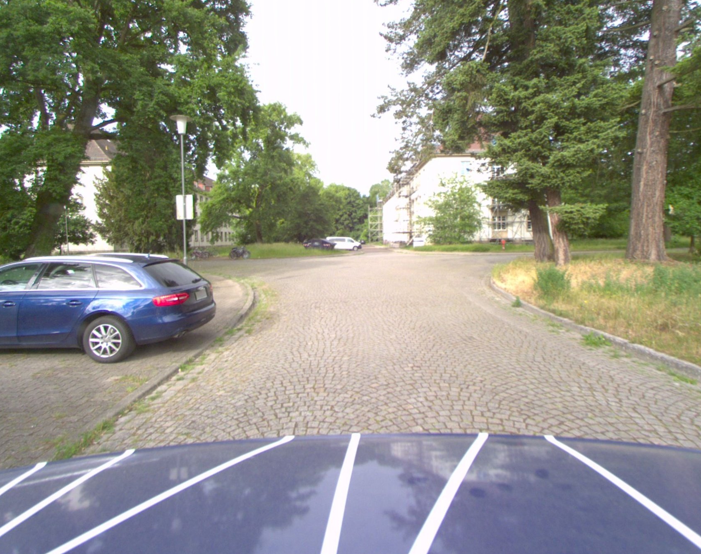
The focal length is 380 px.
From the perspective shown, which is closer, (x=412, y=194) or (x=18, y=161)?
(x=18, y=161)

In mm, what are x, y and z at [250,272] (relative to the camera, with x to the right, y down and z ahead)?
(-5577, -336, 21320)

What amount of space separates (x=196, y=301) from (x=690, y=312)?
837cm

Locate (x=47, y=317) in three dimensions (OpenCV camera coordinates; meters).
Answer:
(-3.97, 0.52, 5.07)

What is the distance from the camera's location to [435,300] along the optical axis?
10038 millimetres

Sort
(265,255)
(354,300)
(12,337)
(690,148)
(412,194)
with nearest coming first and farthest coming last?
(12,337) < (354,300) < (690,148) < (265,255) < (412,194)

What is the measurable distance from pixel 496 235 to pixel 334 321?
4379 cm

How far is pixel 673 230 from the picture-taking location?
37.8 ft

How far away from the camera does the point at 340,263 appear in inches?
964

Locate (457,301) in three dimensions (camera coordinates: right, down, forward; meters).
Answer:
(2.84, 0.62, 9.97)

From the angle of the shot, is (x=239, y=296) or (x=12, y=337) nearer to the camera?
(x=12, y=337)

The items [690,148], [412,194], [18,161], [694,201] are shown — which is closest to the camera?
[694,201]

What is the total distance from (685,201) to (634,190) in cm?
141

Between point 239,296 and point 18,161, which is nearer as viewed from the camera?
point 239,296

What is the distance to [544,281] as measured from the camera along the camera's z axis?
832 centimetres

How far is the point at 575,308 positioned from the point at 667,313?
1552 millimetres

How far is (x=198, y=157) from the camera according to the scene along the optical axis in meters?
27.0

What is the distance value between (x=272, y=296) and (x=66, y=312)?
683 centimetres

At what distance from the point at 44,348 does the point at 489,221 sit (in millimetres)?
44317

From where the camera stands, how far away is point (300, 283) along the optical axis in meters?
14.6

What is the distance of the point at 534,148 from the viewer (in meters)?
11.8

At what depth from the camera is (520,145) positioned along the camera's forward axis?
11619mm

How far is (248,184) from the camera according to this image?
50.9 meters
